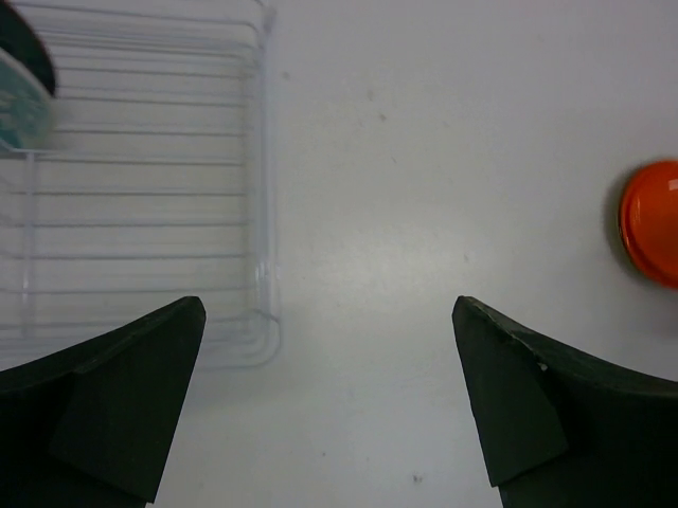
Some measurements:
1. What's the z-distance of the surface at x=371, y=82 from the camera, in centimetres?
About 42.8 centimetres.
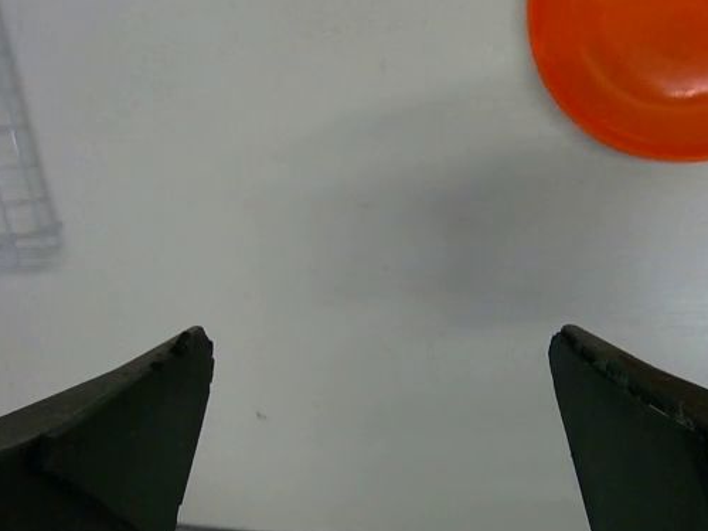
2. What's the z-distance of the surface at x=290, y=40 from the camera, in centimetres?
About 34.8 centimetres.
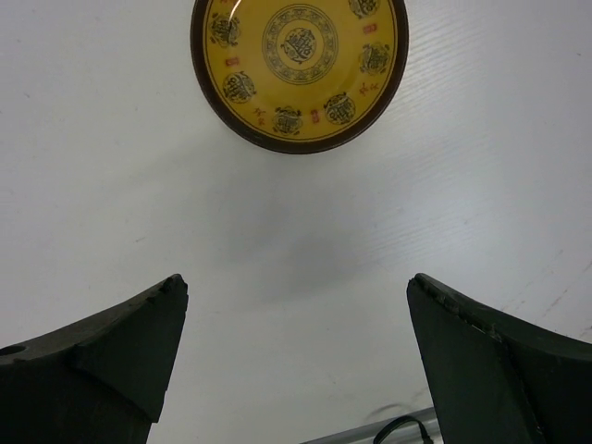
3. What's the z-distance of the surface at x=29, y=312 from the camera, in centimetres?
About 36.2 centimetres.
